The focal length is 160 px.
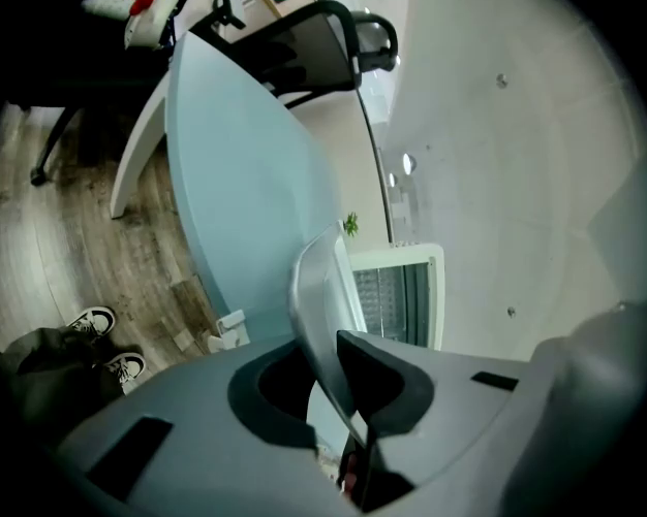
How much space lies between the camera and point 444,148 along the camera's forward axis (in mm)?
2570

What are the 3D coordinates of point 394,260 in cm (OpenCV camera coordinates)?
(13.1, 0.4, 27.6)

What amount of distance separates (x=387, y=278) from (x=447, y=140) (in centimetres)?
411.7

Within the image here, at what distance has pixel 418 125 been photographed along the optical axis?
9.483 feet

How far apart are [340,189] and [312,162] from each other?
385 mm

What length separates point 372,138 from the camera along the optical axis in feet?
2.280

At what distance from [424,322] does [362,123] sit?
3.091 ft

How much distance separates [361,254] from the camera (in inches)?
11.54

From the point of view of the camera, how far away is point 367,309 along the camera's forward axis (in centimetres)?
55.8

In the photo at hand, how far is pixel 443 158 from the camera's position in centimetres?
277.3

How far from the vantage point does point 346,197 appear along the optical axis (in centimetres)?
82.6

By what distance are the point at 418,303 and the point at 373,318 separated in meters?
0.262

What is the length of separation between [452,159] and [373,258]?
4.223 m

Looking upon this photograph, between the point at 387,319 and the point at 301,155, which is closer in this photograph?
the point at 301,155

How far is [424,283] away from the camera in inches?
11.77

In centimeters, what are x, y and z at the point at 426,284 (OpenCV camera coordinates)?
(21.0, 5.4, 28.4)

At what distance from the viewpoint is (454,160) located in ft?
8.185

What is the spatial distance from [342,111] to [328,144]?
0.694ft

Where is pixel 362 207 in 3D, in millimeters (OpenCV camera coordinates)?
(214, -280, 824)
